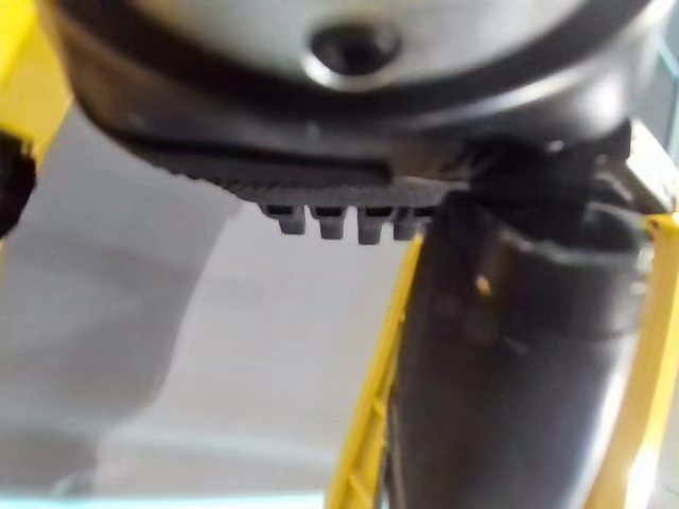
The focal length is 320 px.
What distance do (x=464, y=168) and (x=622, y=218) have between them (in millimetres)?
25

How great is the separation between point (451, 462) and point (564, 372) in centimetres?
2.5

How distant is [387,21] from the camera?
4.2 cm

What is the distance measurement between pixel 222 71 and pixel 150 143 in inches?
0.77

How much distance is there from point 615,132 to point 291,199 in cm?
6.2

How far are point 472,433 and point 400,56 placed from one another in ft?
0.198

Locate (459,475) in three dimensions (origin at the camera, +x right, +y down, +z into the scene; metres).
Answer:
(0.019, 0.035, 0.056)

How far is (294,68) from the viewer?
46mm

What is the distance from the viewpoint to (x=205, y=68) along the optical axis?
1.80 inches

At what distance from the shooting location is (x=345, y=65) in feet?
0.153

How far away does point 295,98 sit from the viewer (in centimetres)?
4.8

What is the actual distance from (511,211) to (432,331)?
25 millimetres

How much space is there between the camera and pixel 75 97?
49 mm

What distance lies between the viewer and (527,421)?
0.051 meters

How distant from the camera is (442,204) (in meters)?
0.063

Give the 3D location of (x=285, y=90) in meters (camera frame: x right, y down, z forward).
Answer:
(-0.010, -0.028, 0.048)

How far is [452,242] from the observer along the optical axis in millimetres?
59

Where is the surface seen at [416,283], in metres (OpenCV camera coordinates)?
(0.013, 0.002, 0.065)
